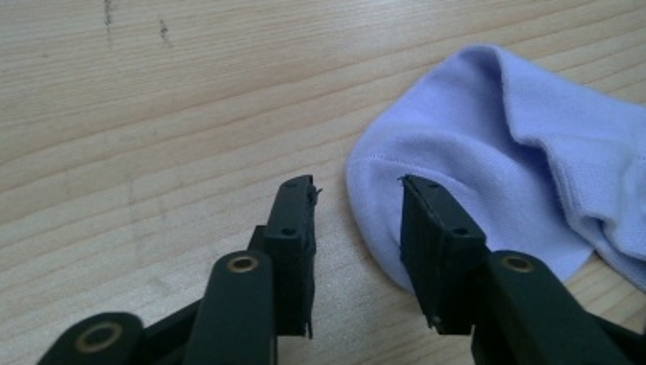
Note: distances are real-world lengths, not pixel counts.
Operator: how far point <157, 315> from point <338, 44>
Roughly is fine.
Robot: 5 in
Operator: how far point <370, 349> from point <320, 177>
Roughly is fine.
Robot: 2 in
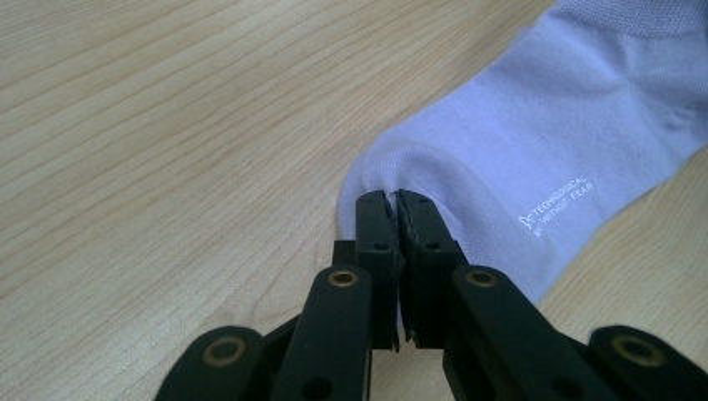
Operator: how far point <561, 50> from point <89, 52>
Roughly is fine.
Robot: 8 in
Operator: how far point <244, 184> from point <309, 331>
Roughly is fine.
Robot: 4 in
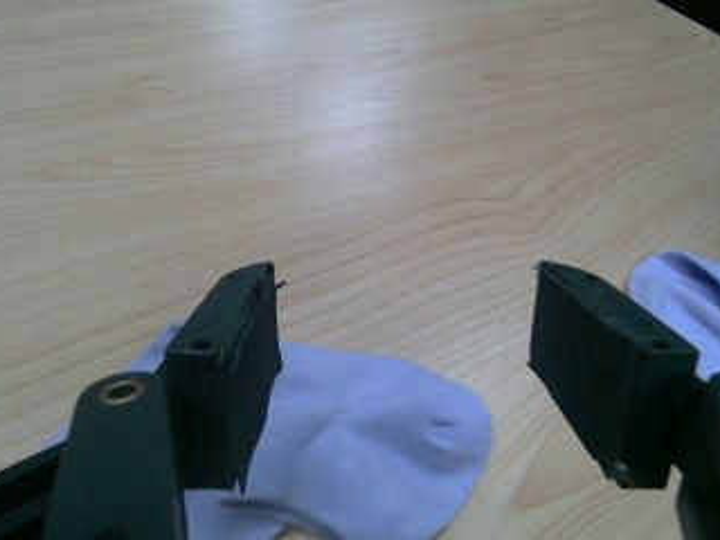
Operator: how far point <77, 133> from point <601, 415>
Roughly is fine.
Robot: 11 in
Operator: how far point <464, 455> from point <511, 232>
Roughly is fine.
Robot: 5 in
